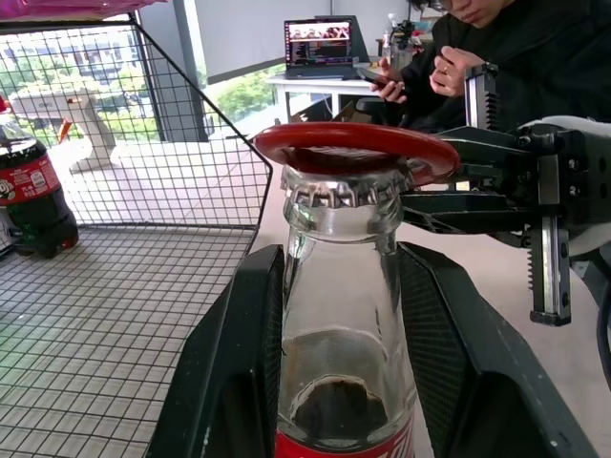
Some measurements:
(1) From where this photo was taken, how far away is the metal crown cap near (346,195)?
[A] 8 cm
[B] 14 cm
Solution: A
(2) Give the depth of the laptop near (321,45) relative to the camera.
[A] 360 cm
[B] 1708 cm
[C] 165 cm
[D] 784 cm
Solution: C
(3) please estimate depth for the point at (380,183)
[A] 4 cm
[B] 8 cm
Solution: B
(4) Depth comparison between the point at (73,163) and the point at (534,180): which is farther?
[A] the point at (534,180)
[B] the point at (73,163)
Solution: B
(5) Need depth of the point at (541,200) from the camera.
[A] 30 cm
[B] 15 cm
Solution: B
(6) Please give distance of the laptop near (321,45) from the metal crown cap near (346,195).
[A] 104 cm
[B] 61 cm
[C] 178 cm
[D] 36 cm
Solution: C
(7) What's the camera depth reading for the point at (363,236)?
[A] 9 cm
[B] 21 cm
[C] 6 cm
[D] 13 cm
Solution: A
(8) Find the difference in distance from the camera, the point at (196,262) versus the point at (275,262).
[A] 23 cm
[B] 84 cm
[C] 44 cm
[D] 12 cm
Solution: A
